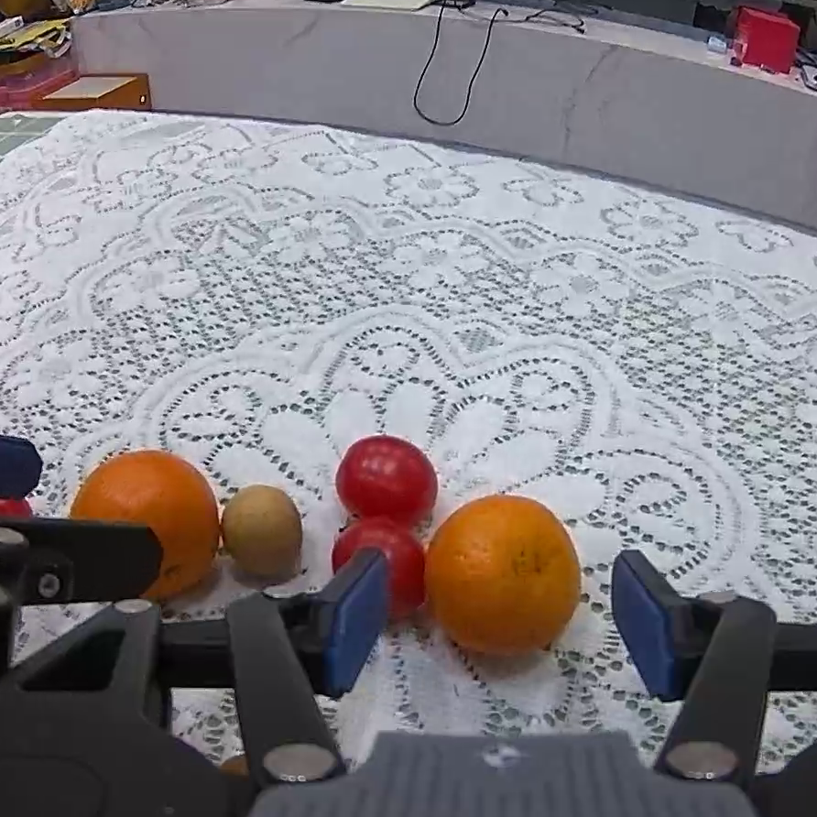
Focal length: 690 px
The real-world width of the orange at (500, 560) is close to 4.2 centimetres.
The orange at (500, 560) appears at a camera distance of 17.3 centimetres.
